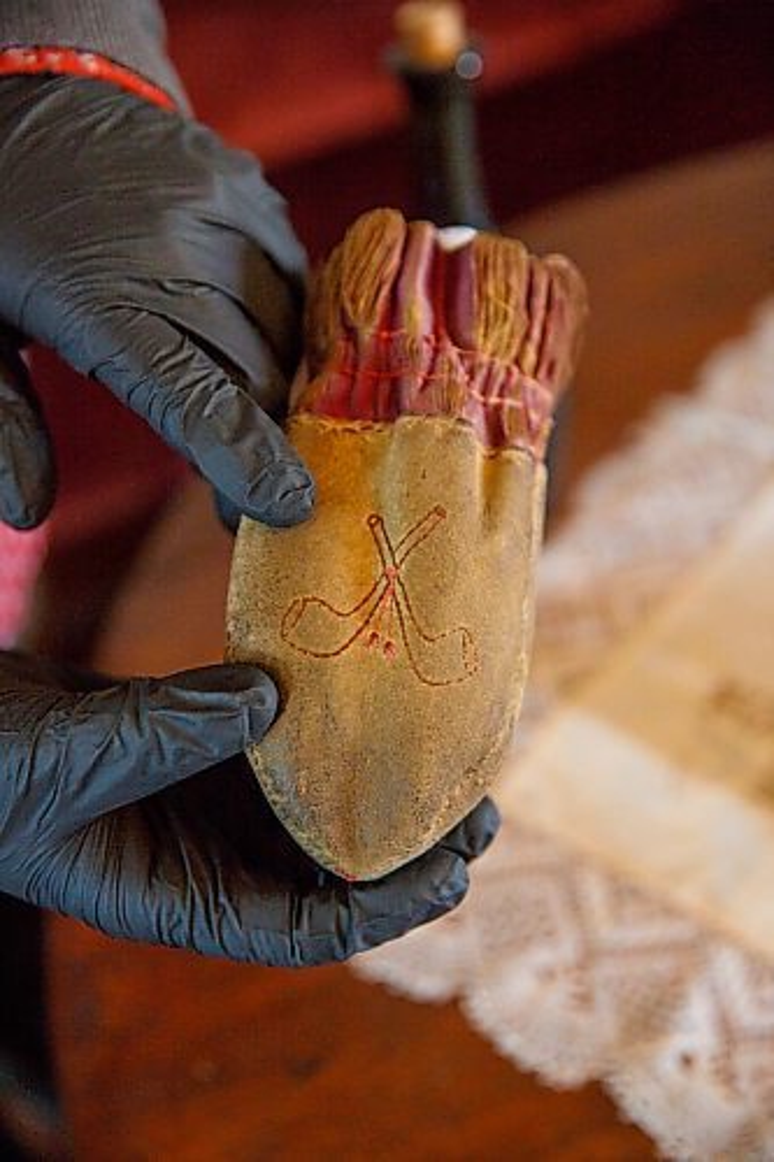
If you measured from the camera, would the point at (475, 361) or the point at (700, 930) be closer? point at (475, 361)
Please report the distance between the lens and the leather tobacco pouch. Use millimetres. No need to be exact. 633
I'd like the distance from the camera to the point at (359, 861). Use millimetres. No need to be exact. 627
